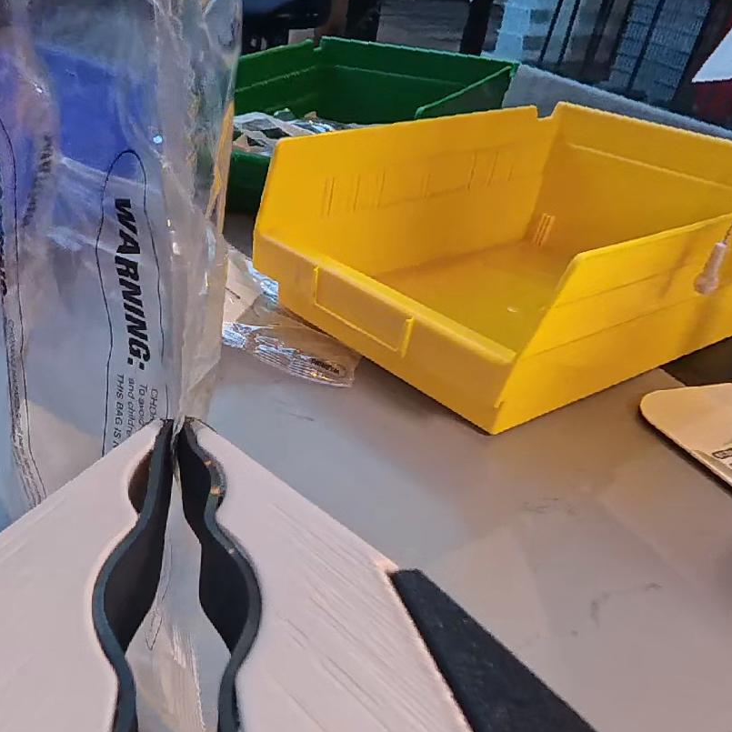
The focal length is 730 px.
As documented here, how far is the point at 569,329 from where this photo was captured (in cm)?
39.3

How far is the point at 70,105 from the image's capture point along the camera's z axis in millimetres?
143

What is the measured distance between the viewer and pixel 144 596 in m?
0.096

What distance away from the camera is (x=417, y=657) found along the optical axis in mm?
82

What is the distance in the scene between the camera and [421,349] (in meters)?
0.412

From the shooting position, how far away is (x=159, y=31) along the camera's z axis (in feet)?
0.442
